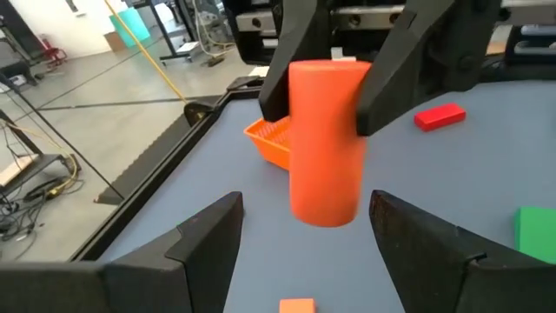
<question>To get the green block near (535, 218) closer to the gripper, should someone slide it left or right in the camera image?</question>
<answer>Left.</answer>
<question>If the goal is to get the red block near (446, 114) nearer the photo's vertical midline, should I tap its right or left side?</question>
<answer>Right.</answer>
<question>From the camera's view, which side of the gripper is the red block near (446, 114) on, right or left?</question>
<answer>Right.</answer>
